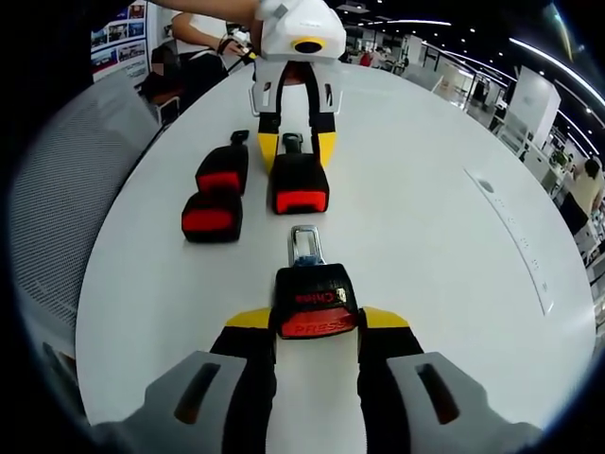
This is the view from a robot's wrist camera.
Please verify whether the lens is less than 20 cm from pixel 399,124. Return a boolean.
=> false
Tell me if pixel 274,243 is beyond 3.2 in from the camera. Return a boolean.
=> true
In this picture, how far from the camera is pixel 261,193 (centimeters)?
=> 20.7 cm
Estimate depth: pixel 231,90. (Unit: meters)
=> 0.527 m
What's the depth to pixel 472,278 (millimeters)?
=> 154 mm
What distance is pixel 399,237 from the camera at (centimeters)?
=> 18.2 cm
